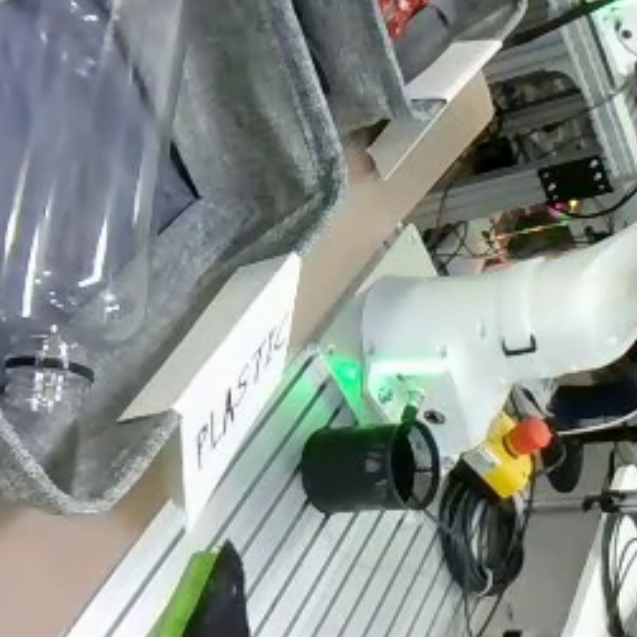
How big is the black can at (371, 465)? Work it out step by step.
Real size ~ 13.0 cm
Edges: (300, 468), (437, 463)
Size in the image = sqrt((437 - 300)**2 + (468 - 463)**2) = 137 px
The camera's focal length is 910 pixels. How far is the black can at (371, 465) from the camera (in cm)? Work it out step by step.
Depth = focal length * real size / size in the image = 910 * 13.0 / 137 = 86.4 cm
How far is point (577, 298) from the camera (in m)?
0.80
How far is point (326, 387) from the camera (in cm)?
85.8
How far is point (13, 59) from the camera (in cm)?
41.2
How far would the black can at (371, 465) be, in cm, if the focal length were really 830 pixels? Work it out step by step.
Depth = focal length * real size / size in the image = 830 * 13.0 / 137 = 78.8 cm
